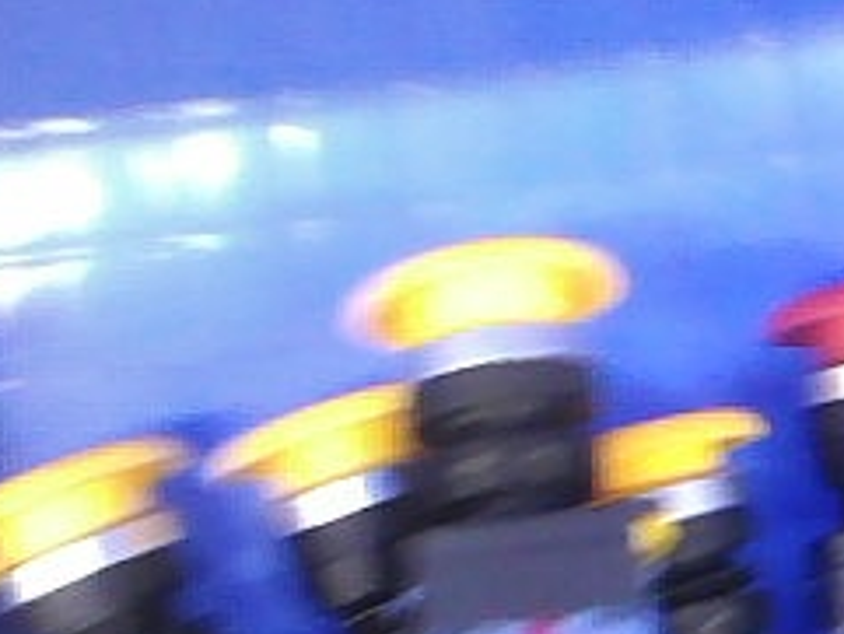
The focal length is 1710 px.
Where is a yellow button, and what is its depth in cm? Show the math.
Position in the image: (492, 281)
Endpoints: (475, 239), (490, 326)
Size in pixels = √((490 - 475)² + (326 - 239)²) = 88 px
Real size ≈ 1.2 cm
Distance = focal length × real size / size in pixels = 1710 × 1.2 / 88 = 23.3 cm
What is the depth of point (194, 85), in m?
0.30
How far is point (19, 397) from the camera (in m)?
0.29
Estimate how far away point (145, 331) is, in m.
0.29
